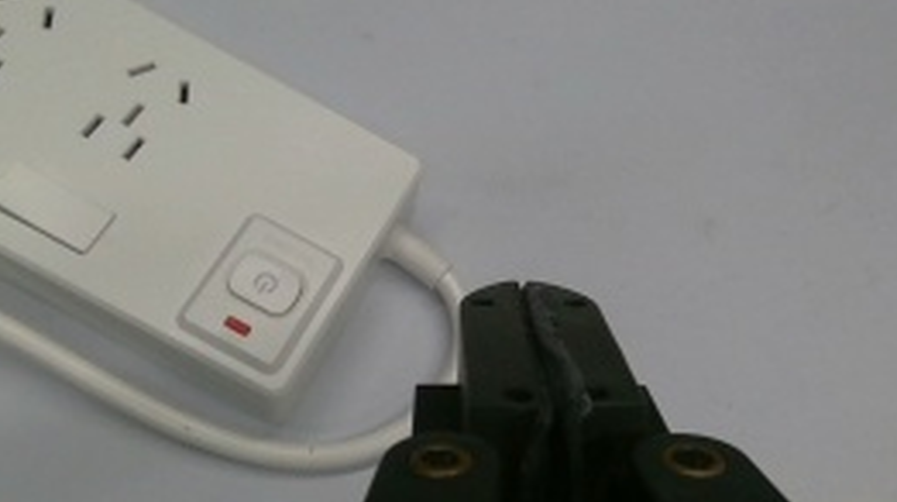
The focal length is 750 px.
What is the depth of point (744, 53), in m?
0.307
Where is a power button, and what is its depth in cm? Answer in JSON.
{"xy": [266, 280], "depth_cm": 19.6}
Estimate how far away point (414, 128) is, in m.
0.257
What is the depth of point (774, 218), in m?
0.280
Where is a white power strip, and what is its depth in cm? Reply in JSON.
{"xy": [63, 135], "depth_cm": 20.0}
